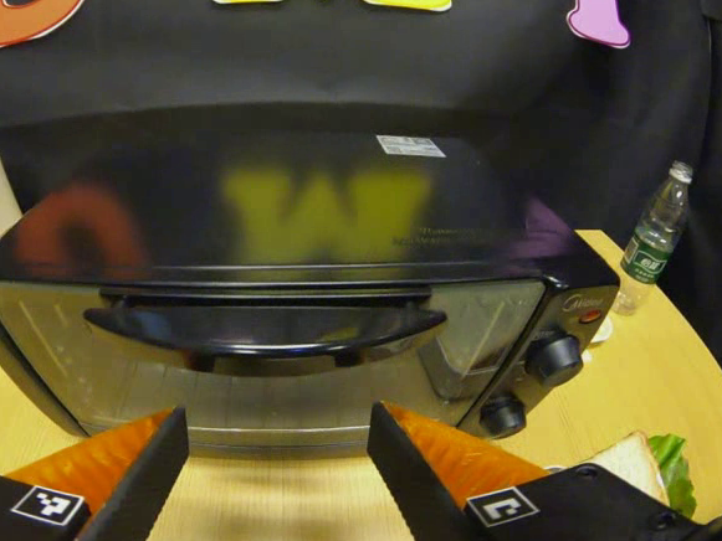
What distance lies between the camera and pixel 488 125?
539 mm

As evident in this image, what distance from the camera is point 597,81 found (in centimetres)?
50.8

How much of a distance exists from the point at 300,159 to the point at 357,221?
3.43 inches

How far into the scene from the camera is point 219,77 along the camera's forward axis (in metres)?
0.425

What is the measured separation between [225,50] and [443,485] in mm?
528

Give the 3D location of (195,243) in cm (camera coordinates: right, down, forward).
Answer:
(-6.6, -1.2, 14.9)

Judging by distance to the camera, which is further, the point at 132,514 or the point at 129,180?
the point at 129,180

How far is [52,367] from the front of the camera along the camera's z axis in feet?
0.495

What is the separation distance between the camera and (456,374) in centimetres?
19.2

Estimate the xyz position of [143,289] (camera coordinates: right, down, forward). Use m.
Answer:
(-0.077, 0.009, 0.126)

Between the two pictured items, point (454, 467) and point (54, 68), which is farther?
point (54, 68)

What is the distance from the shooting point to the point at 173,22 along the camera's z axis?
0.366 m

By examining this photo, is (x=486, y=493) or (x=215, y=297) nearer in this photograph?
(x=486, y=493)

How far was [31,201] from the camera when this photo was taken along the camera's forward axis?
45.3cm

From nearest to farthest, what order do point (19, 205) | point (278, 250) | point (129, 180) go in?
point (278, 250) < point (129, 180) < point (19, 205)

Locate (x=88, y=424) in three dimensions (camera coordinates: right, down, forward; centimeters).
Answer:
(-16.9, 12.0, 19.5)

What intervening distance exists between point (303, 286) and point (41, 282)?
10.4 centimetres

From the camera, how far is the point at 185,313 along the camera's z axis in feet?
0.412

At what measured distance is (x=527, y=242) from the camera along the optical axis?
0.178 meters

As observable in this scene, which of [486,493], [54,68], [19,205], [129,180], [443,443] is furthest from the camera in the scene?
[19,205]

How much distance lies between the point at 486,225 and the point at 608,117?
23.24 inches

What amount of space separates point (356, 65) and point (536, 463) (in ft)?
1.742

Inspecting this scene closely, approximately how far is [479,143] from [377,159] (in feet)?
1.217
